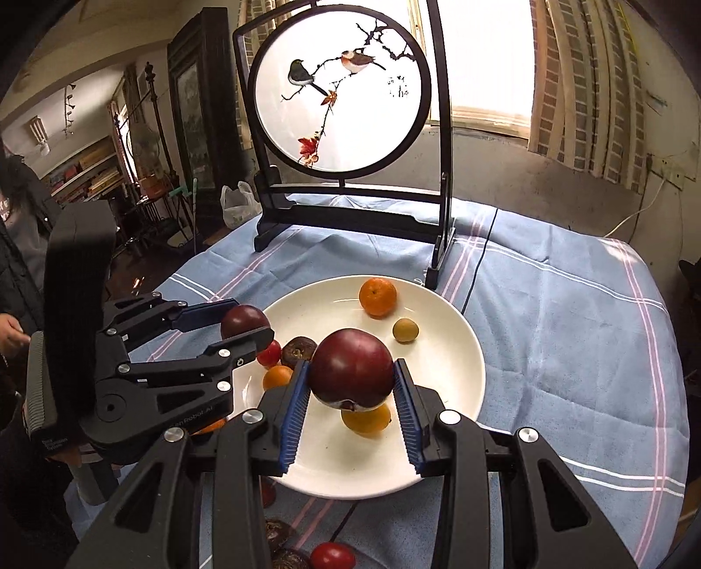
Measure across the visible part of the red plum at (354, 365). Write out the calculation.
Physical span ≈ 3.7 cm
Edges: (340, 409), (366, 332)
Apparent span = √((366 − 340)² + (409 − 332)²) = 81 px
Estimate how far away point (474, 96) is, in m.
0.705
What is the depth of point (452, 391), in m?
0.232
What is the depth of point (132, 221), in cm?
278.3
